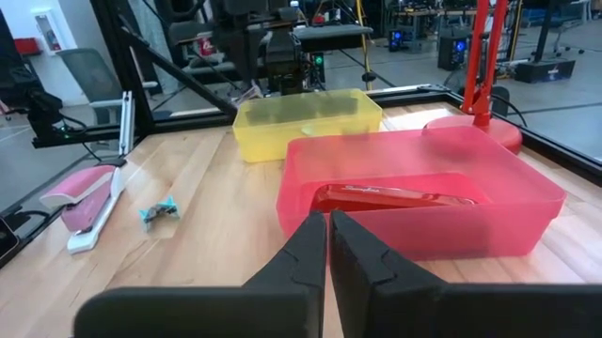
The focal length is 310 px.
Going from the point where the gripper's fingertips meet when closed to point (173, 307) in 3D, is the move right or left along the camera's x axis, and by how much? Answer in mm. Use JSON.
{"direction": "left", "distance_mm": 25}

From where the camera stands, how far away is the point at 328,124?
0.50 m

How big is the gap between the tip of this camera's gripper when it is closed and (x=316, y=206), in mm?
210

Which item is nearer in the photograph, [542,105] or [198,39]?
[198,39]

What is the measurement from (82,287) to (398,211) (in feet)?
1.07

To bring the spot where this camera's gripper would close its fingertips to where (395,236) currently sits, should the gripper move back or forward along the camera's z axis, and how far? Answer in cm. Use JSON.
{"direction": "forward", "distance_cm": 17.3}

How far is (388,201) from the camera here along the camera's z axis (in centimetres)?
30.4

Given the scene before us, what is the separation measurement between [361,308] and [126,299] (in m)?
0.05

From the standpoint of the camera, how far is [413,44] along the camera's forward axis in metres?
5.60

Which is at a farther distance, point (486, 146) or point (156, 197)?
point (156, 197)

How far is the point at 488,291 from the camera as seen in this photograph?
34 millimetres

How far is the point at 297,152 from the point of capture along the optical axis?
43.1cm

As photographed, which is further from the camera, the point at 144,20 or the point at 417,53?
the point at 417,53

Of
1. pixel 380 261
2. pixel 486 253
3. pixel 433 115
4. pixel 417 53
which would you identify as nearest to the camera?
pixel 380 261

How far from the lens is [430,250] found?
29.1cm

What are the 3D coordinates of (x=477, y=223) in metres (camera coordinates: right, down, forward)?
(0.161, 0.048, 0.272)

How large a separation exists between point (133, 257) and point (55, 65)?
453.4 cm

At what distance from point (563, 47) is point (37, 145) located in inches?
244.35

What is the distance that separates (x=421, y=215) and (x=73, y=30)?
15.876 feet

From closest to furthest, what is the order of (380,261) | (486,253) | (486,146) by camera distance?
(380,261) < (486,253) < (486,146)

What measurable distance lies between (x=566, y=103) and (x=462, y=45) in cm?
197.4

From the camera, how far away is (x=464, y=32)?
4.70 metres

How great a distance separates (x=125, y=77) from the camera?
67.2cm

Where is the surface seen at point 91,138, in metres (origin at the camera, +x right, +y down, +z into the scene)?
(-0.507, -0.079, 0.739)

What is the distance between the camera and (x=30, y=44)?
3.70 meters

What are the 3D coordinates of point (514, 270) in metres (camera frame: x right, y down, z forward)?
(0.199, 0.092, 0.277)

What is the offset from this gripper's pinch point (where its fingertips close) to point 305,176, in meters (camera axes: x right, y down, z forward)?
(-0.001, -0.009, 0.342)
